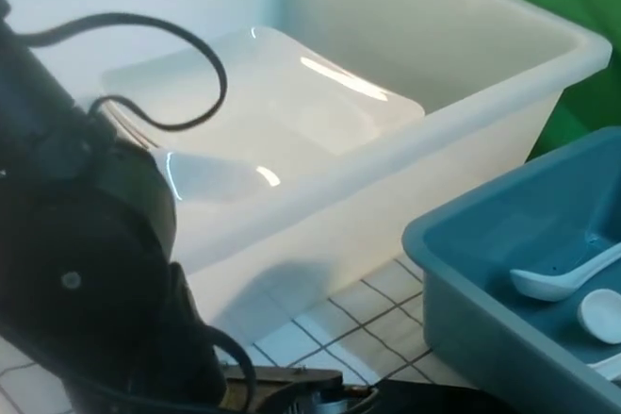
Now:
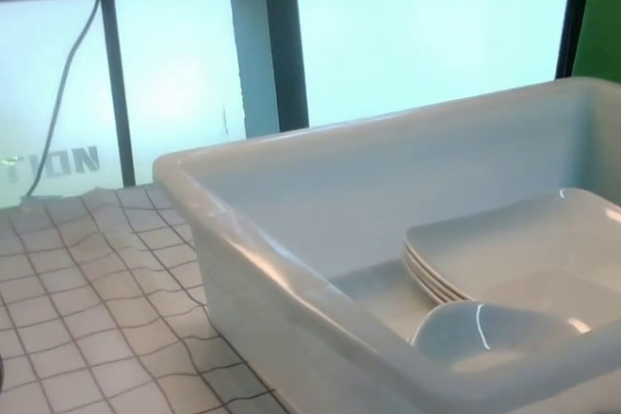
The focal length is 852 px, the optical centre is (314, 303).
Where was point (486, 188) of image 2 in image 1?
[181, 15]
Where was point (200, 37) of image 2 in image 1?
out of view
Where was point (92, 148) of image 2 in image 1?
out of view
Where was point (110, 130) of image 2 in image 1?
out of view
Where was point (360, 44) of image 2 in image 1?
out of view
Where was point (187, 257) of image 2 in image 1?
out of view
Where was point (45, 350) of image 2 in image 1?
out of view
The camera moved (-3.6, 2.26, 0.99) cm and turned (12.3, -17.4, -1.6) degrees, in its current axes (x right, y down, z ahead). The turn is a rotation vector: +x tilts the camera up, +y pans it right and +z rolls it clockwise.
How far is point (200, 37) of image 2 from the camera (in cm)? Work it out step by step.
Match in image 1: out of view, so can't triangulate
Estimated depth ~ 124.2 cm
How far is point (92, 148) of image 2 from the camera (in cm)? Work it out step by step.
Match in image 1: out of view, so can't triangulate
Estimated depth ~ 120.9 cm
